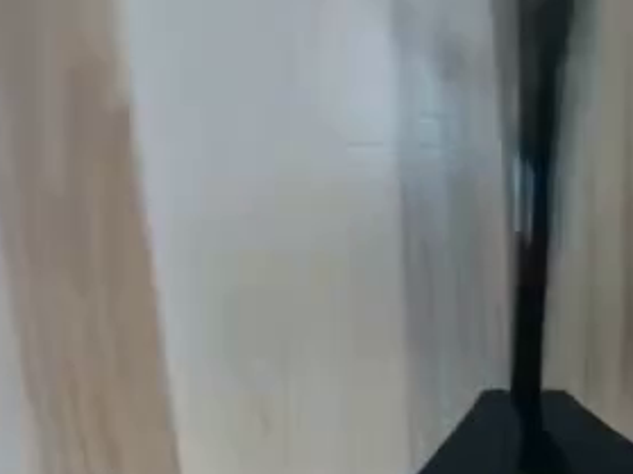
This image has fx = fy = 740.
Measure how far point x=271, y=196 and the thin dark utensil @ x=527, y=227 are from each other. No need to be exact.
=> 4cm.
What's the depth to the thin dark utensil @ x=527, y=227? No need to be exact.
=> 11cm.
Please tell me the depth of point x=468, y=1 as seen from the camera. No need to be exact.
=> 10cm.
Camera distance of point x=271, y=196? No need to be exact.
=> 12cm.
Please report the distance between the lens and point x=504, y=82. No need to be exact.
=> 10cm.
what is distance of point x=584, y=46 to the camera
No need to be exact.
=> 10cm.
